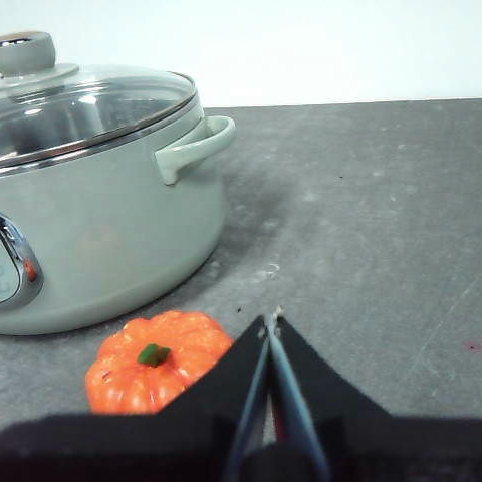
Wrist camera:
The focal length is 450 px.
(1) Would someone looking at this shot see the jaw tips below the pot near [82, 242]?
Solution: yes
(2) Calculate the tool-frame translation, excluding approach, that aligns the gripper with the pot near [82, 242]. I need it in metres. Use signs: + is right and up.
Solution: [-0.117, -0.033]
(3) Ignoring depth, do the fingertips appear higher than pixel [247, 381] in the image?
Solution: yes
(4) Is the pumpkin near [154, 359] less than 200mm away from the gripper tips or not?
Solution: yes
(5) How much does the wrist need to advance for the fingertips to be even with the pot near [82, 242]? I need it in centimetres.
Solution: 15.1
